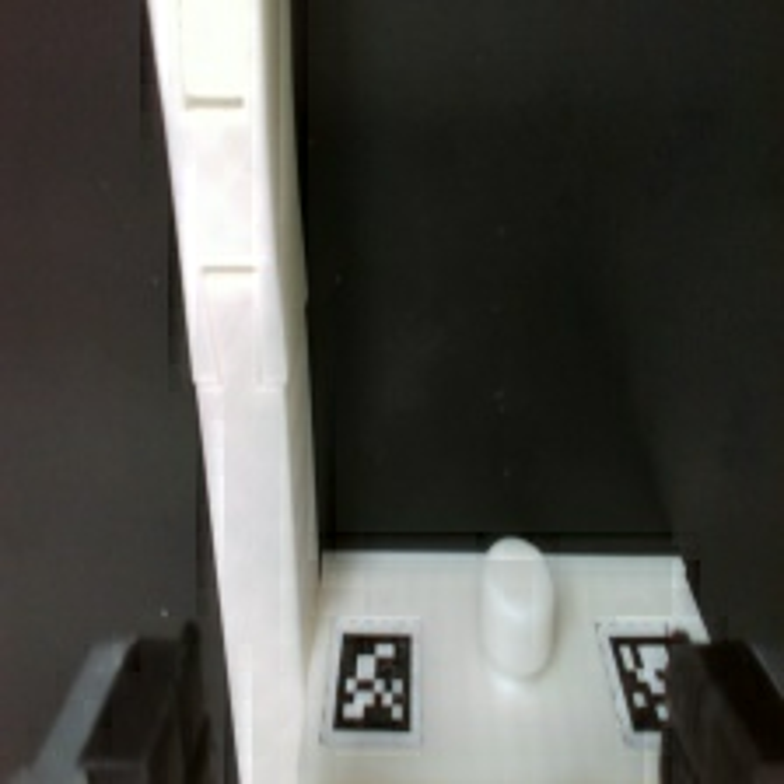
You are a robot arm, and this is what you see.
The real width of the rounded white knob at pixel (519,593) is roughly 0.020 m.
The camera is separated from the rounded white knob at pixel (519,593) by 0.150 m.
